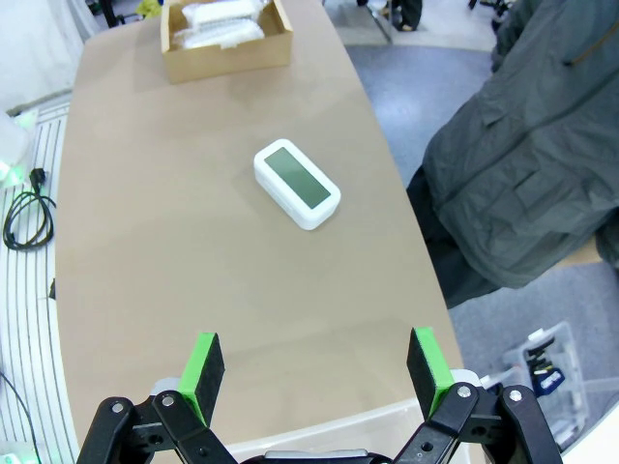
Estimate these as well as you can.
Is the point at x=517, y=338 less than 3.4 metres out from the lens? Return JSON.

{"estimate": true}

How much is the distance from the clock at x=297, y=185 to the point at x=172, y=125? In metres, please. Return JSON.

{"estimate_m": 0.267}

In three-dimensional space, how far apart are the point at x=364, y=289 and the point at x=305, y=410? In metres, please. Return JSON.

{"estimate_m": 0.193}

Say the depth of the clock at x=297, y=185. In metres, please. Return JSON.

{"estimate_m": 0.507}

